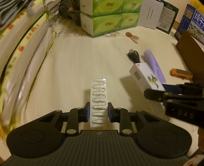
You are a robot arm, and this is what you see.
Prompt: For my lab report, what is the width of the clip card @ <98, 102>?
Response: 1.1 inches

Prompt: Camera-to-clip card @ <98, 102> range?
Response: 5.6 inches

